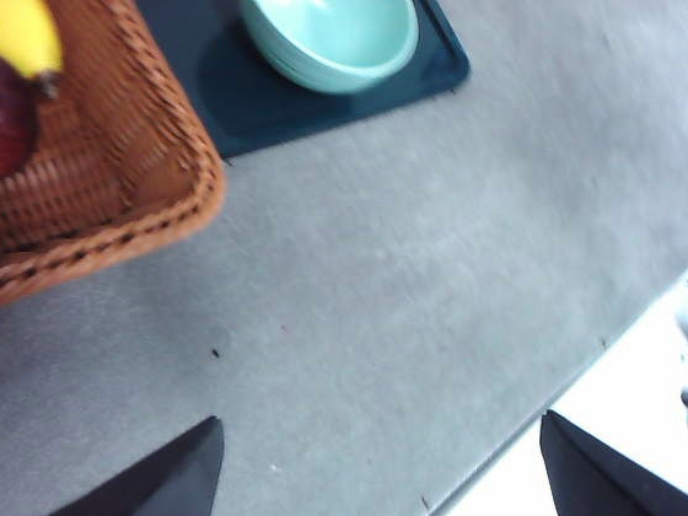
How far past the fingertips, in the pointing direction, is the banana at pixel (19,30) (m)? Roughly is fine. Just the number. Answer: 0.19
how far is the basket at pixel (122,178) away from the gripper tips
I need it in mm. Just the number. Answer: 247
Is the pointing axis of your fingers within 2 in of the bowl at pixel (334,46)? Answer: no
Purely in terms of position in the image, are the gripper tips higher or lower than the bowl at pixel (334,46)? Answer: lower
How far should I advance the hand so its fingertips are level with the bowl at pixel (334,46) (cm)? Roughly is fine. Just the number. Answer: 35
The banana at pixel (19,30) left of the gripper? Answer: yes
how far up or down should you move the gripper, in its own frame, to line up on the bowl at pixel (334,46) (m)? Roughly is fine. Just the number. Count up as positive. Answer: 0.10
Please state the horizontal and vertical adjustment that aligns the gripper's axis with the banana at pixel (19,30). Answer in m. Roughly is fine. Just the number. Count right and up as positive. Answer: (-0.17, 0.10)
